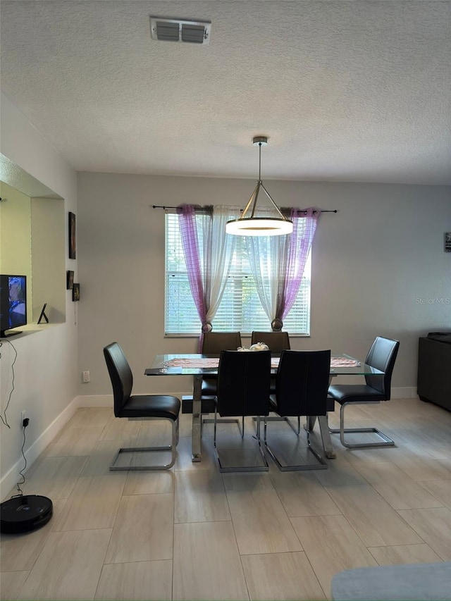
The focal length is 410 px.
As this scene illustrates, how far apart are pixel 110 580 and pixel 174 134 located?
3.02 metres

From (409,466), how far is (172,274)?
3.03 metres

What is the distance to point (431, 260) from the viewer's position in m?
5.08

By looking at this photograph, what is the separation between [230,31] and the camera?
1955mm

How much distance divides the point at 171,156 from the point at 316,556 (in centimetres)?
342

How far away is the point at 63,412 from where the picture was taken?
13.3ft

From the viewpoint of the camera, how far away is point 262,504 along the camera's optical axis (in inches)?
104

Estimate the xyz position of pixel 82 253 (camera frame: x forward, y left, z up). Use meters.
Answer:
(4.57, 1.58, 0.51)

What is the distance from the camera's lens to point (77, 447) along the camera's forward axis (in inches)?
139

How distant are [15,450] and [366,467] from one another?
258 cm

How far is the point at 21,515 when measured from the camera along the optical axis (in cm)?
233

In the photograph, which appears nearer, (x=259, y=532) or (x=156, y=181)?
(x=259, y=532)

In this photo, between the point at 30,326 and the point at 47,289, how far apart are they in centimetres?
48

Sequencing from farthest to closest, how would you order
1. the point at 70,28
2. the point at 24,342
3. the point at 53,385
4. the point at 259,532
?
the point at 53,385 → the point at 24,342 → the point at 259,532 → the point at 70,28

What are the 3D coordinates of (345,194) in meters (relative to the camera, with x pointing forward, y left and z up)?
(4.92, -1.43, 1.26)

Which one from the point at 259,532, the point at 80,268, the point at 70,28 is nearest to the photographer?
the point at 70,28

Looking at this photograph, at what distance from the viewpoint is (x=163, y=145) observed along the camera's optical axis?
143 inches

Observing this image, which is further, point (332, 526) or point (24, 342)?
point (24, 342)

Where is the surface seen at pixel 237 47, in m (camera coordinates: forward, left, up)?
(2.09, -0.06, 1.28)

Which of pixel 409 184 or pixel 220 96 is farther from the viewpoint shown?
pixel 409 184

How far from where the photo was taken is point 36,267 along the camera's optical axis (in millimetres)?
3939

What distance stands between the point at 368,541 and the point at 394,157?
3.25 m

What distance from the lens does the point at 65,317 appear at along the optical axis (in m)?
4.07
